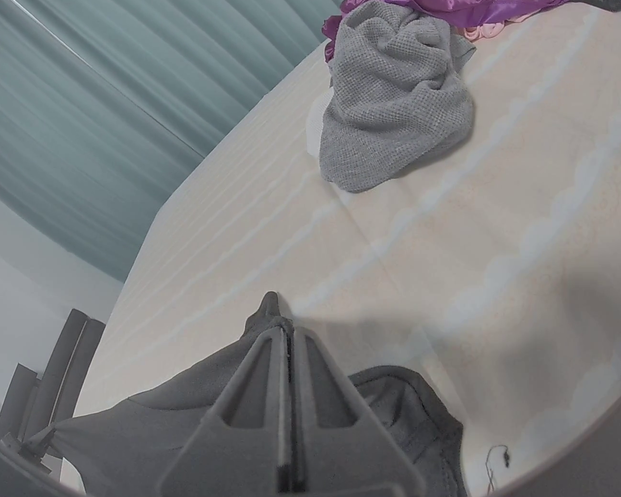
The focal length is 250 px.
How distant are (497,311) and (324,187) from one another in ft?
0.69

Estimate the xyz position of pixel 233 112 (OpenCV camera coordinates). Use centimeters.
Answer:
(-42.3, -74.8, 119.6)

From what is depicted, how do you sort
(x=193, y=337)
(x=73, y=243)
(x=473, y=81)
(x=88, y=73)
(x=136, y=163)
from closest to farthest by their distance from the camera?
(x=473, y=81)
(x=193, y=337)
(x=88, y=73)
(x=136, y=163)
(x=73, y=243)

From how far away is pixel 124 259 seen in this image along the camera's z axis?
1.83 metres

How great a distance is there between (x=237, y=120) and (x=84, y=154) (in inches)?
42.68

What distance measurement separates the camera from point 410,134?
182 mm

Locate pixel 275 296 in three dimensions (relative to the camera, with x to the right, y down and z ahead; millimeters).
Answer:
(-32, 46, 234)

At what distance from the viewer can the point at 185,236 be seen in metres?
0.56

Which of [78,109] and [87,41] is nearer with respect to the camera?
[87,41]

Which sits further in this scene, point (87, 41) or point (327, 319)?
point (87, 41)

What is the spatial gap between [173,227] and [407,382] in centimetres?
78.7

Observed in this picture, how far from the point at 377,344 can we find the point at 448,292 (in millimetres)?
54

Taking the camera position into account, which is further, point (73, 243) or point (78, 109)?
point (73, 243)

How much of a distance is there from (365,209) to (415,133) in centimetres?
7.9

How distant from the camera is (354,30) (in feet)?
0.56

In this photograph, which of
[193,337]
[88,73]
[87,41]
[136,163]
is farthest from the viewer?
[136,163]

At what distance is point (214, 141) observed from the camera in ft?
4.23

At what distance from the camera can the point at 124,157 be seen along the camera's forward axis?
1233mm

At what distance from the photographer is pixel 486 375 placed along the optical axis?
109 mm

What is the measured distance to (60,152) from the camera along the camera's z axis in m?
1.08

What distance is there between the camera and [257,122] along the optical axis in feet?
2.34

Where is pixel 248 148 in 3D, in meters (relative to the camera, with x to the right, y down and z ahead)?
(-0.160, -0.256, 0.595)

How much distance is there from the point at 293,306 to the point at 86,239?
232.2 centimetres
